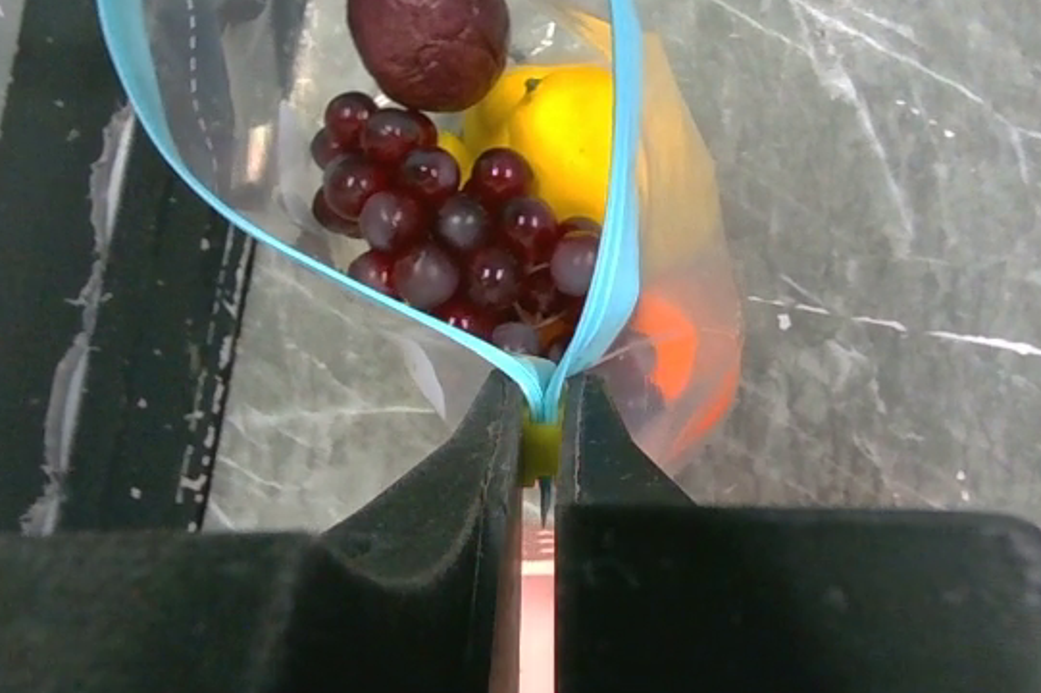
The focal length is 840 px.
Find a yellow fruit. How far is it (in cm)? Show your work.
Pixel: (558, 126)
Edges: (556, 215), (561, 68)
Apparent span = √((561 − 556)² + (215 − 68)²) = 147 px
True span ≈ 5.2 cm
Distance from the camera = focal length × true span ÷ apparent span = 840 × 5.2 ÷ 147 = 29.7 cm
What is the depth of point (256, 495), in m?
0.388
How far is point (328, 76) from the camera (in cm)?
39.0
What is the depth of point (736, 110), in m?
0.411
